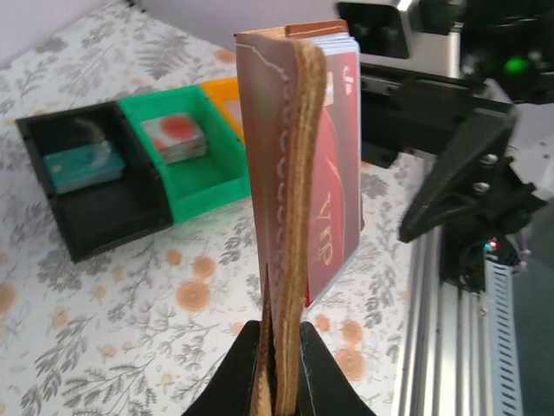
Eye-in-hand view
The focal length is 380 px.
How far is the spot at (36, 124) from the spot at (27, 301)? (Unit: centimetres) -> 21 cm
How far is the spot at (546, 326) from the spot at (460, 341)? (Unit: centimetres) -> 16 cm
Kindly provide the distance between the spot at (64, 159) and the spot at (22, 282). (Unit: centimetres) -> 17 cm
